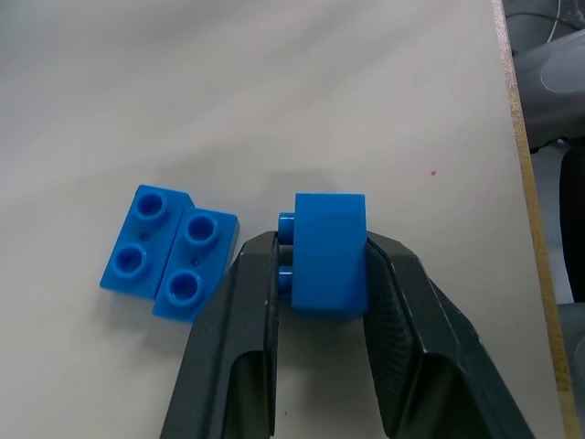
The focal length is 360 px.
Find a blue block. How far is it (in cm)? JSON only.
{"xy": [329, 253], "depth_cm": 8.8}
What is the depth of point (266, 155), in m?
0.127
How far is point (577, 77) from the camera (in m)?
0.279
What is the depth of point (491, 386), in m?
0.056
